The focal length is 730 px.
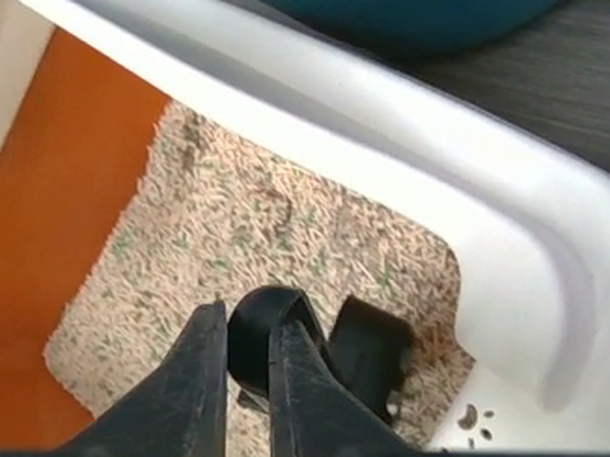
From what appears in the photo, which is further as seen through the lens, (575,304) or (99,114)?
(99,114)

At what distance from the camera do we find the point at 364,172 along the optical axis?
21.5 centimetres

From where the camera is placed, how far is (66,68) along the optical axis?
417 mm

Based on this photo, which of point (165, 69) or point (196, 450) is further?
point (165, 69)

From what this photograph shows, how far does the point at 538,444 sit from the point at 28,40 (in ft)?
1.090

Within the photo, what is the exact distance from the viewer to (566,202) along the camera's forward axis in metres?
0.200

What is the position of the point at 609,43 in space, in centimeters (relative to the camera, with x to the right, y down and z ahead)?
(13.0, -7.9, 32.1)

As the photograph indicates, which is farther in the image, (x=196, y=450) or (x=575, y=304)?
(x=575, y=304)

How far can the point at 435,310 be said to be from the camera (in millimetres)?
331

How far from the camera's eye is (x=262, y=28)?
0.954ft

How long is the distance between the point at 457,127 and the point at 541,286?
59 mm

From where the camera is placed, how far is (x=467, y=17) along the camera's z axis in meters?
0.306

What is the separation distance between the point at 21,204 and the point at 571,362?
0.351m

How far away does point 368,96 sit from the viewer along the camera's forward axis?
0.248 metres

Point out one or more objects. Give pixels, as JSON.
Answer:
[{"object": "scoop handle", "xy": [265, 327]}]

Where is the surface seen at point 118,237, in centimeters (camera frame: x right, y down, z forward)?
(-12.3, 0.6, 47.5)

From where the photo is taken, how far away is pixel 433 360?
327 mm

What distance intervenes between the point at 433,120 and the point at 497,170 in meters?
0.029
